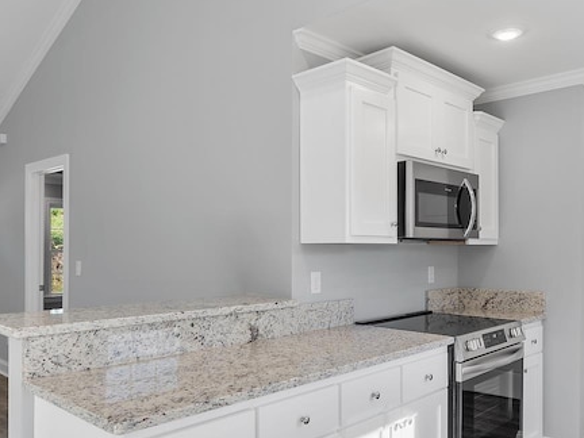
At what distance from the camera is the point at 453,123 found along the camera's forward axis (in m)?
3.21

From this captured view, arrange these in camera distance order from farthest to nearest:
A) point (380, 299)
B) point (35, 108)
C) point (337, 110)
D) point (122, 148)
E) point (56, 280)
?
point (56, 280) > point (35, 108) > point (122, 148) > point (380, 299) > point (337, 110)

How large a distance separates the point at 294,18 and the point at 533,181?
74.2 inches

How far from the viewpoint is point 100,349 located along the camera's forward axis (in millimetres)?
2068

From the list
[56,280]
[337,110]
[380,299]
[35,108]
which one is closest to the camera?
[337,110]

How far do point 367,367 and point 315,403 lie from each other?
0.99 feet

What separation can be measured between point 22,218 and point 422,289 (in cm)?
397

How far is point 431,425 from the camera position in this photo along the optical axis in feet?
7.99

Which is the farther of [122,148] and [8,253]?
[8,253]

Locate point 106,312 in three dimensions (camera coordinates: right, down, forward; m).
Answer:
(-0.75, 0.38, 2.25)

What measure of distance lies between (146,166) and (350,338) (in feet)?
6.78

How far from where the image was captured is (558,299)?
3.33 metres

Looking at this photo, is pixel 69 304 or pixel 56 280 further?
pixel 56 280

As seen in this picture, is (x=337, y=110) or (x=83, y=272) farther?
(x=83, y=272)

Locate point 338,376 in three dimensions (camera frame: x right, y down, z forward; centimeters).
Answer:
(18, 59, 202)

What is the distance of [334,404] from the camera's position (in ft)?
6.56

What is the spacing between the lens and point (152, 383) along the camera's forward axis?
179 cm

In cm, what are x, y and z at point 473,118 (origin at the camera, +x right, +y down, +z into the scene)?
(115, -64, 340)

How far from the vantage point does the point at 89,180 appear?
4.51 metres

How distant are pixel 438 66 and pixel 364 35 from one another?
62 centimetres

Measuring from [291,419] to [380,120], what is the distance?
5.05 feet

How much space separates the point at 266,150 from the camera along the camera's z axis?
2.96 m

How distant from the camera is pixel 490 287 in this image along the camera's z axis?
3717 mm
